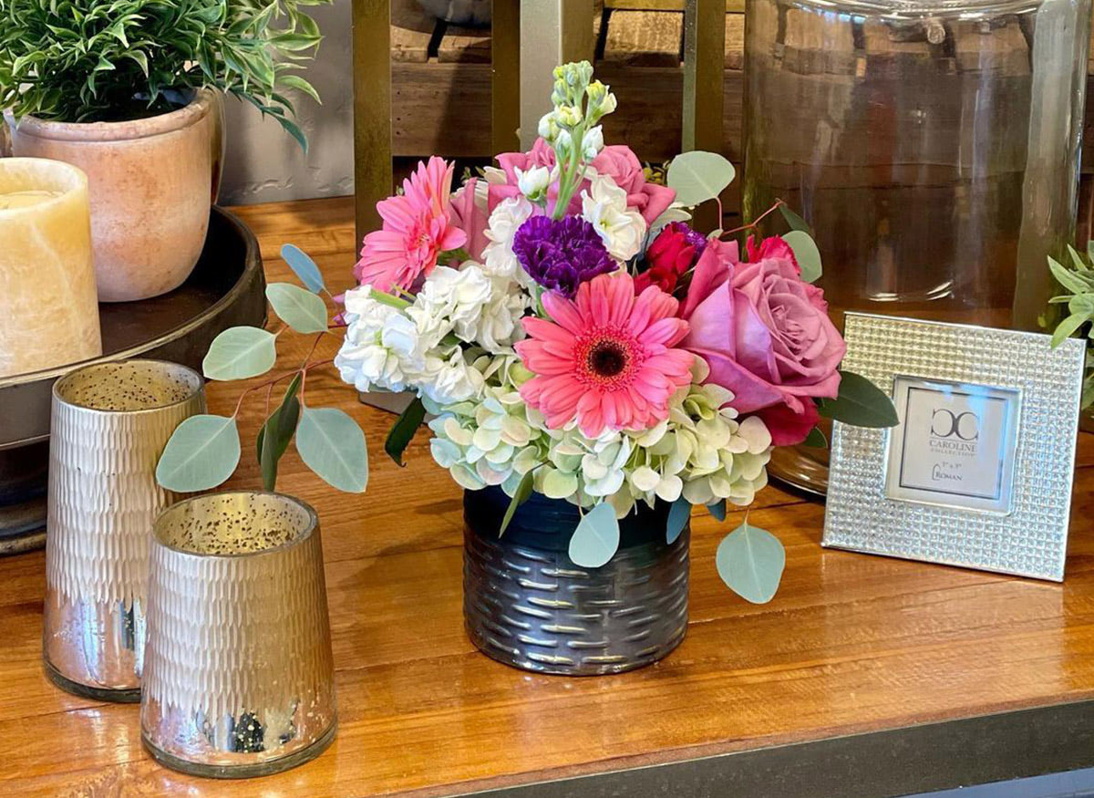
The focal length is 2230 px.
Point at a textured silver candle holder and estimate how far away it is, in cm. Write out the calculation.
Position in the image: (108, 518)
Opposite edges: (84, 692), (130, 360)
Span in pixels = sqrt((130 - 84)**2 + (692 - 360)**2) = 335 px
Actual span ~ 19.1 cm
Depth = focal length * actual span / span in pixels = 2230 * 19.1 / 335 = 127.1 cm
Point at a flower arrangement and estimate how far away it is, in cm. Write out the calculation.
Position in the image: (562, 342)
Opposite edges: (211, 347), (841, 342)
Span in pixels = sqrt((841 - 211)**2 + (347 - 342)**2) = 630 px
Actual span ~ 34.4 cm
Depth = focal length * actual span / span in pixels = 2230 * 34.4 / 630 = 121.8 cm
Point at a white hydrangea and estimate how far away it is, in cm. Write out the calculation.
Position in the image: (607, 458)
Opposite edges: (433, 431), (765, 461)
Span in pixels = sqrt((765 - 433)**2 + (461 - 431)**2) = 333 px
Actual span ~ 18.2 cm
Depth = focal length * actual span / span in pixels = 2230 * 18.2 / 333 = 121.9 cm
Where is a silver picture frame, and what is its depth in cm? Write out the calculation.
Position in the image: (959, 447)
Opposite edges: (951, 563), (968, 326)
Span in pixels = sqrt((968 - 951)**2 + (563 - 326)**2) = 238 px
Actual span ~ 15.1 cm
Depth = focal length * actual span / span in pixels = 2230 * 15.1 / 238 = 141.5 cm
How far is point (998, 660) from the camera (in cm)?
134.4
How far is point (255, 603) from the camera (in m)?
1.174
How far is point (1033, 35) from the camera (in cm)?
147.2
